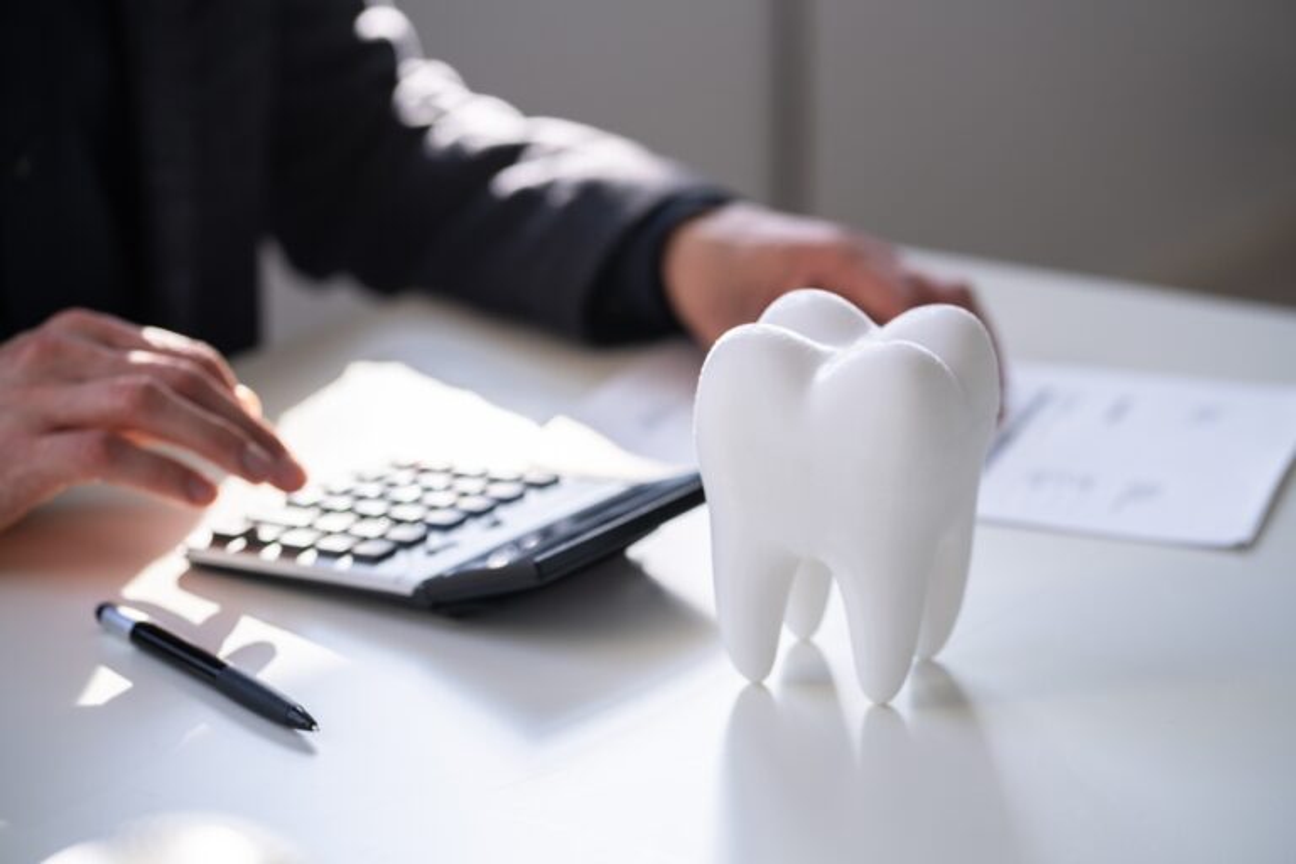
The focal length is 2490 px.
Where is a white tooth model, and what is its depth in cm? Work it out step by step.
Pixel: (846, 476)
Endpoints: (859, 311), (863, 689)
Apparent size = √((863 − 859)² + (689 − 311)²) = 378 px
Physical size ≈ 13.1 cm
Distance = focal length × physical size ÷ apparent size = 2490 × 13.1 ÷ 378 = 86.3 cm
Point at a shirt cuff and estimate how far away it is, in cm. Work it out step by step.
Pixel: (643, 274)
Endpoints: (604, 343), (691, 191)
Apparent size = √((691 − 604)² + (343 − 191)²) = 175 px
Physical size ≈ 9.2 cm
Distance = focal length × physical size ÷ apparent size = 2490 × 9.2 ÷ 175 = 130.9 cm
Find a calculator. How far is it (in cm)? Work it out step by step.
Pixel: (439, 527)
Endpoints: (186, 547), (702, 496)
Apparent size = √((702 − 186)² + (547 − 496)²) = 519 px
Physical size ≈ 21.0 cm
Distance = focal length × physical size ÷ apparent size = 2490 × 21.0 ÷ 519 = 100.8 cm
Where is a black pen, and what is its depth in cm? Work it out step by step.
Pixel: (206, 669)
Endpoints: (95, 610), (318, 728)
Apparent size = √((318 − 95)² + (728 − 610)²) = 252 px
Physical size ≈ 9.4 cm
Distance = focal length × physical size ÷ apparent size = 2490 × 9.4 ÷ 252 = 92.9 cm
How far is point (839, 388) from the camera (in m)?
0.848
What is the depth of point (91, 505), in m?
1.117
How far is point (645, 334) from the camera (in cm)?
133.1
